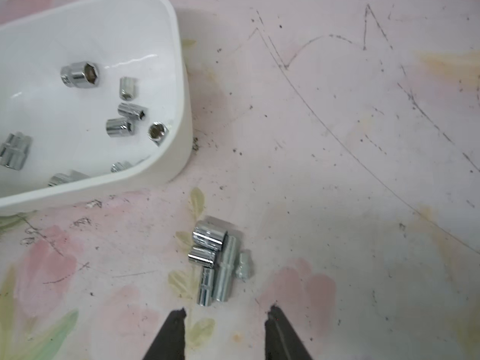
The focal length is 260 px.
- The small socket @ (120,128): nearer than 90 mm to the end effector's fingertips? Yes or no?
- no
- How far are you from the slim grey metal socket @ (221,292)? Measure from the fingertips. (Unit: mm)
- That's about 111 mm.
